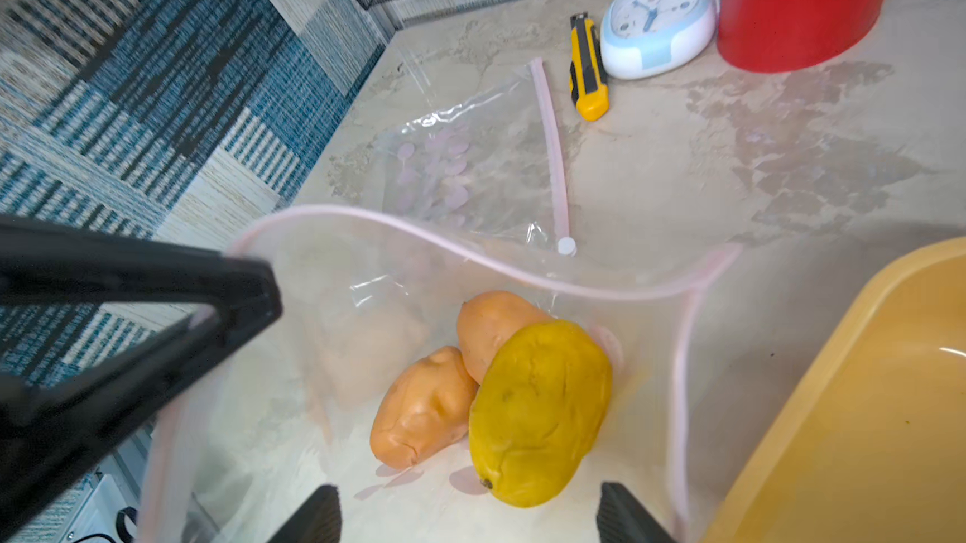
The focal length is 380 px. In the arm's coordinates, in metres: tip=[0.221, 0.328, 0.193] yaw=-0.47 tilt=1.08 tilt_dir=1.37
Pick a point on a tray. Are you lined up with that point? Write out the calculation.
Tray: pixel (895, 429)
Going straight down, the gripper lands at: (597, 535)
Gap right in the picture ≈ 0.157 m
Gap up in the picture ≈ 0.044 m
Picture right, in the arm's axes = (cos(yaw), sin(yaw)) = (cos(-0.47), sin(-0.47)) = (0.892, -0.453)
Picture up, in the arm's axes = (-sin(yaw), cos(yaw)) = (0.453, 0.892)
Move = gap right * picture right + gap up * picture up = 0.157 * (0.892, -0.453) + 0.044 * (0.453, 0.892) = (0.160, -0.032) m
Target = tip + move = (0.221, 0.328) + (0.160, -0.032) = (0.381, 0.296) m
Length of the move = sqrt(0.160^2 + (-0.032)^2) = 0.163 m
Lined up (within 0.02 m)? 0.163 >= 0.02, so no
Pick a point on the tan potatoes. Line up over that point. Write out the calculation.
Tan potatoes: pixel (423, 412)
Going straight down, the gripper lands at: (597, 535)
Gap right in the picture ≈ -0.090 m
Gap up in the picture ≈ 0.064 m
Picture right, in the arm's axes = (cos(yaw), sin(yaw)) = (cos(-0.47), sin(-0.47)) = (0.892, -0.453)
Picture up, in the arm's axes = (-sin(yaw), cos(yaw)) = (0.453, 0.892)
Move = gap right * picture right + gap up * picture up = -0.090 * (0.892, -0.453) + 0.064 * (0.453, 0.892) = (-0.051, 0.098) m
Target = tip + move = (0.221, 0.328) + (-0.051, 0.098) = (0.170, 0.426) m
Length of the move = sqrt((-0.051)^2 + 0.098^2) = 0.110 m
Already lined up (within 0.02 m)? 0.110 >= 0.02, so no
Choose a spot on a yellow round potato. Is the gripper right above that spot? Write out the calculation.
Yellow round potato: pixel (539, 412)
Going straight down, the gripper lands at: (597, 535)
Gap right in the picture ≈ 0.001 m
Gap up in the picture ≈ 0.042 m
Picture right, in the arm's axes = (cos(yaw), sin(yaw)) = (cos(-0.47), sin(-0.47)) = (0.892, -0.453)
Picture up, in the arm's axes = (-sin(yaw), cos(yaw)) = (0.453, 0.892)
Move = gap right * picture right + gap up * picture up = 0.001 * (0.892, -0.453) + 0.042 * (0.453, 0.892) = (0.020, 0.037) m
Target = tip + move = (0.221, 0.328) + (0.020, 0.037) = (0.241, 0.365) m
Length of the move = sqrt(0.020^2 + 0.037^2) = 0.042 m
Lined up (within 0.02 m)? 0.042 >= 0.02, so no
